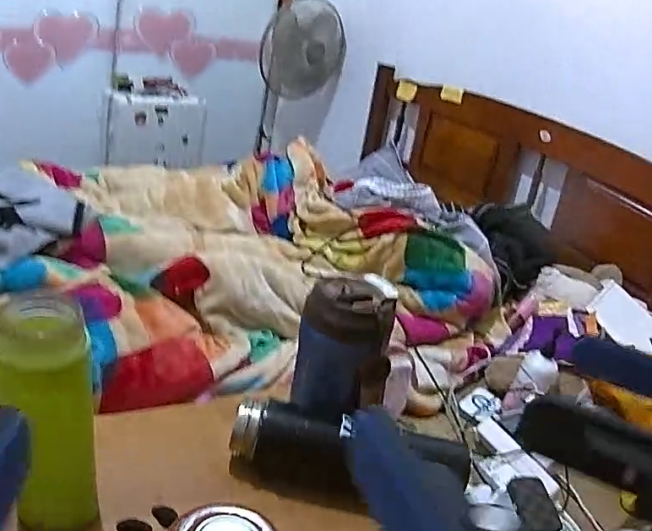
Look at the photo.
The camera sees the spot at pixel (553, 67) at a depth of 1298 mm.
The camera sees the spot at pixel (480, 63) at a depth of 1504 mm.
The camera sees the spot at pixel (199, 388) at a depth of 673 mm.
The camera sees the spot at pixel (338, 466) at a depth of 407 mm.
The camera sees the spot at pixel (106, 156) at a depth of 1782 mm.
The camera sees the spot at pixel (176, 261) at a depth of 812 mm.
